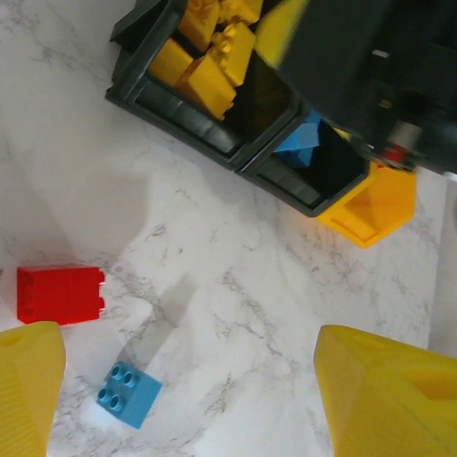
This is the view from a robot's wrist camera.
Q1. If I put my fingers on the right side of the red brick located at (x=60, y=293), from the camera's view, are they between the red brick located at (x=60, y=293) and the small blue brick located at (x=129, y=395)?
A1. Yes.

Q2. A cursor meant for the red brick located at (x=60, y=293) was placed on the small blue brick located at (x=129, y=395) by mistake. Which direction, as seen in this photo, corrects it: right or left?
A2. Left.

